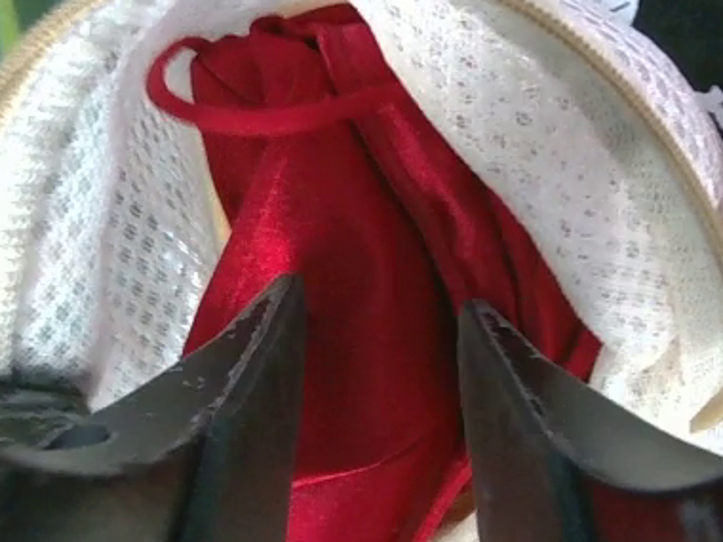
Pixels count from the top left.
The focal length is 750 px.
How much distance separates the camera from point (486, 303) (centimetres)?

13.5cm or so.

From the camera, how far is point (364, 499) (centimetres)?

I'd estimate 15.5cm.

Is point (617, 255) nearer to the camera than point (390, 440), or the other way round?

That would be point (617, 255).

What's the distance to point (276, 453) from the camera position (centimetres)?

Roughly 10.6cm.

